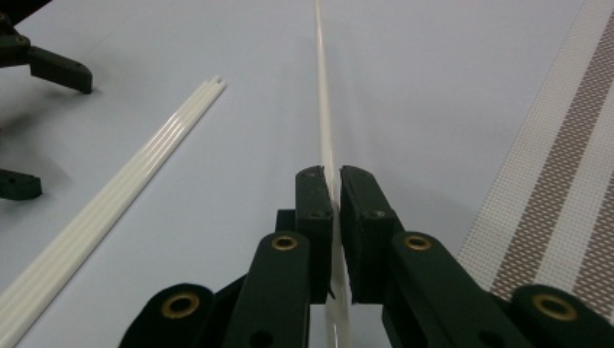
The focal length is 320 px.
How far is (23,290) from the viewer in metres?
0.161

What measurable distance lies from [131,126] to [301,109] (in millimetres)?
122

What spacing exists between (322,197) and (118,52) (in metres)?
0.276

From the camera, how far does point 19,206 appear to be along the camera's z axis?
7.87 inches

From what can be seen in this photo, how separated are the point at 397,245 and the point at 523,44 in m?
0.172

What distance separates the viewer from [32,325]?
15.3 centimetres

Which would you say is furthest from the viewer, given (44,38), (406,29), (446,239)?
(44,38)

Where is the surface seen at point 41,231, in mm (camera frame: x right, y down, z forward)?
(-156, 33, 184)

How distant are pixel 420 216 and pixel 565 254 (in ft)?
0.175

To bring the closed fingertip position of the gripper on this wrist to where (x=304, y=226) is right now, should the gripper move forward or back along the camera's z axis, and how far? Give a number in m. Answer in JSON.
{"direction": "back", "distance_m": 0.035}

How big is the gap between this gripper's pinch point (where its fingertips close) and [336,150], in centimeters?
6.0

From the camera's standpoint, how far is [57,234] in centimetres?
18.0

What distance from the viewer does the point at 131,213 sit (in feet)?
0.576

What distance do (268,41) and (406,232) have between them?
19.9cm

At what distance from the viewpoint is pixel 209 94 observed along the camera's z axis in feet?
0.690

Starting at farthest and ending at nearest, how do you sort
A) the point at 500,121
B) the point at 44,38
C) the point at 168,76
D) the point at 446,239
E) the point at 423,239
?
1. the point at 44,38
2. the point at 168,76
3. the point at 500,121
4. the point at 446,239
5. the point at 423,239

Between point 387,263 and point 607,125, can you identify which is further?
point 607,125

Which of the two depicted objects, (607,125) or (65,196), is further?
(65,196)

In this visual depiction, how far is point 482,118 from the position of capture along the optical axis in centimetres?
15.7

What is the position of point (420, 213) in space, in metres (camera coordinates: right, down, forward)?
(0.051, 0.017, 0.139)

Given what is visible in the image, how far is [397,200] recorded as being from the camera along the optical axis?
0.476ft

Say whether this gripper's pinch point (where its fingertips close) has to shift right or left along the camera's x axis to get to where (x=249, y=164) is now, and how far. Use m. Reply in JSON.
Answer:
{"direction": "left", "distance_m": 0.040}

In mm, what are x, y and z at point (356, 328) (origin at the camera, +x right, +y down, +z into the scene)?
(17, 52, 106)

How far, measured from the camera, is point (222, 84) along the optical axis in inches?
8.39

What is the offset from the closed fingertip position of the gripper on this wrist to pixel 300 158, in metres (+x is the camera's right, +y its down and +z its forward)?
(-0.012, -0.017, 0.057)

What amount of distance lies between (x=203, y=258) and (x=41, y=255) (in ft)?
0.314

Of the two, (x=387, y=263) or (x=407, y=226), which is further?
(x=407, y=226)
